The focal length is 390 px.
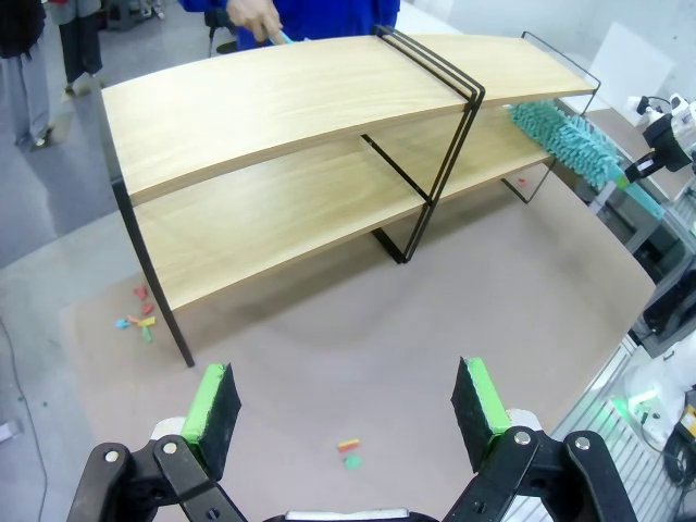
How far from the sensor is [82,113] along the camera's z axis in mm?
2006

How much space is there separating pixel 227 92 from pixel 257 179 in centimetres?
19.7

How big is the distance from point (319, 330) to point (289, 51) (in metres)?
0.41

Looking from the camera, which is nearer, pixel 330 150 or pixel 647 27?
pixel 330 150

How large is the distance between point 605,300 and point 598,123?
1232 mm

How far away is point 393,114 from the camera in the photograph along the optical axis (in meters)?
0.39

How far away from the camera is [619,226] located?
7.567 feet

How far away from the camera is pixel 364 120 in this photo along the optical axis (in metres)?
0.38

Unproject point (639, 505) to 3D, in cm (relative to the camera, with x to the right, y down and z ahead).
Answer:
(68.0, 55.4, 60.8)

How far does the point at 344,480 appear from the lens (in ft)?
1.60

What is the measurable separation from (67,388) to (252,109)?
4.288 ft

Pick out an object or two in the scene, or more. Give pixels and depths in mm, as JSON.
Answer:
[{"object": "shelves", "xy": [294, 109], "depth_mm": 370}]

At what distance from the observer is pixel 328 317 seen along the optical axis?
2.072 ft

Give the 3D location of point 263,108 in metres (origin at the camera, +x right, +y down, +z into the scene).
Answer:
(-0.083, -0.157, 0.364)

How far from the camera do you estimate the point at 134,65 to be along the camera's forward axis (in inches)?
93.25

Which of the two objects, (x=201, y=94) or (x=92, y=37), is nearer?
(x=201, y=94)

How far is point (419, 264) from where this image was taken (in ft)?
2.38

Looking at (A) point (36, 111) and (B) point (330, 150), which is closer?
(B) point (330, 150)
